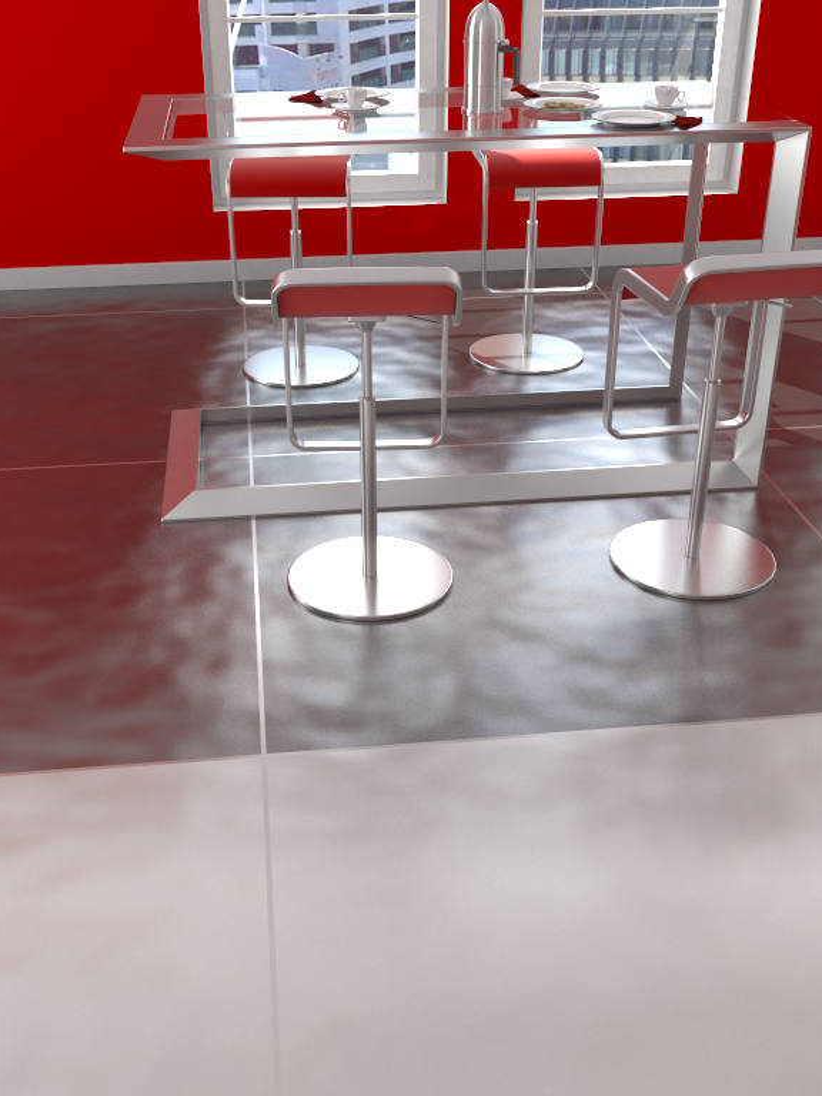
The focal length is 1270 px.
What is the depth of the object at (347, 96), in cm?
362.3
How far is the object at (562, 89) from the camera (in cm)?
368.5
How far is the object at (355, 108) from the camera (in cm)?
343.5
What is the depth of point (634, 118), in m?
3.228
